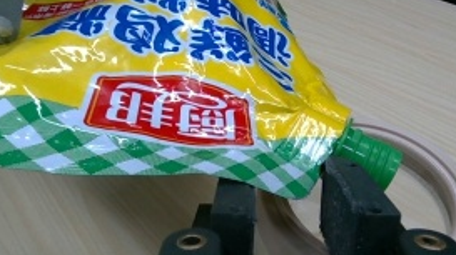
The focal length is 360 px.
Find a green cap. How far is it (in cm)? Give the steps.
Location: (378, 157)
Edges: (343, 136), (395, 172)
Size in pixels = √((395 − 343)² + (172 − 136)²) = 63 px
Actual size ≈ 1.7 cm
Distance from the camera = focal length × actual size / size in pixels = 360 × 1.7 / 63 = 9.7 cm
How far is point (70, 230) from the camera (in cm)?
22.2
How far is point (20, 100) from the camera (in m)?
0.079
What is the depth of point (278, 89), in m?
0.095
